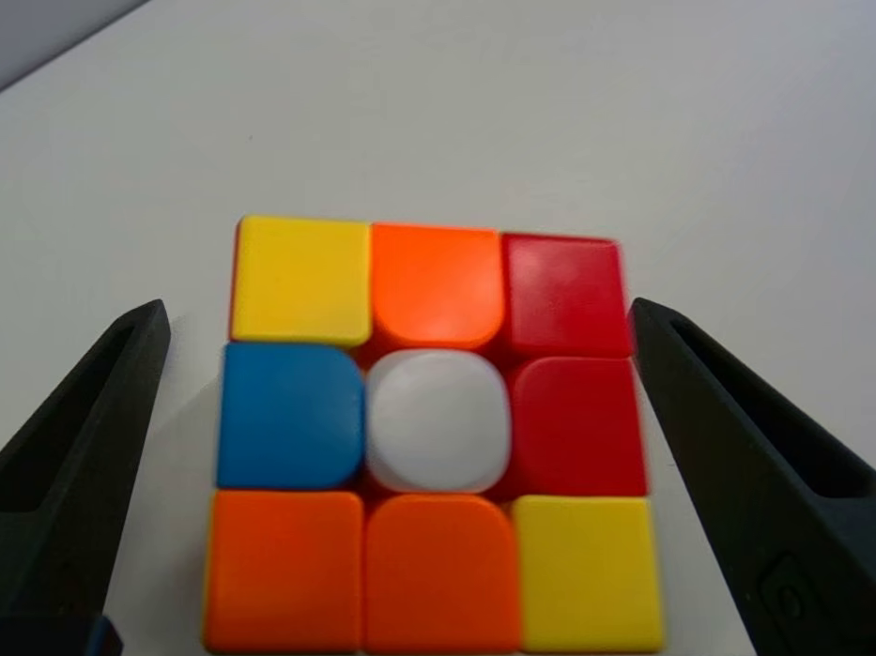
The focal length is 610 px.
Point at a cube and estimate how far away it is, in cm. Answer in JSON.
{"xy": [285, 536], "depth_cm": 7.7}
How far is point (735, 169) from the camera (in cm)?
17.2
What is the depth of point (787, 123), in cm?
17.9
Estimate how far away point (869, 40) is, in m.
0.193
